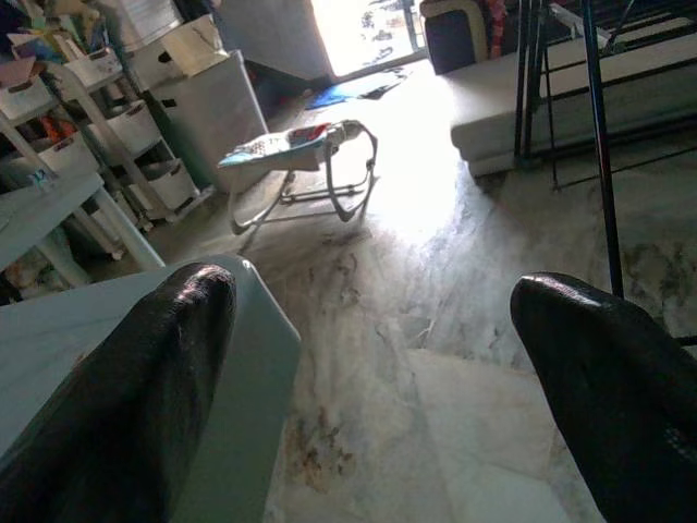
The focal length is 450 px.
Input: Tell me the distance from the viewpoint to the point at <496, 470>. Report lengths in centimetres. Roughly is fine.
Output: 79 cm
Input: How far does the point at <392, 300> lie from the point of view of this shot, in centimetres? Roughly is fine.
Output: 120 cm
Input: Please compare the point at <315, 144> and the point at <653, 253> and say which is nearer to the camera.
Output: the point at <653, 253>
Input: I want to know how far the point at <185, 311> is from the camera. Report lengths in centimetres. Roughly is fine.
Output: 8 cm
Input: Looking at this photo, what's the depth of the point at <673, 311>, in centimetres? Roughly is fine.
Output: 92 cm
Input: quick q: the point at <588, 46> under 35 cm from the cam? (Y/N)
Output: N
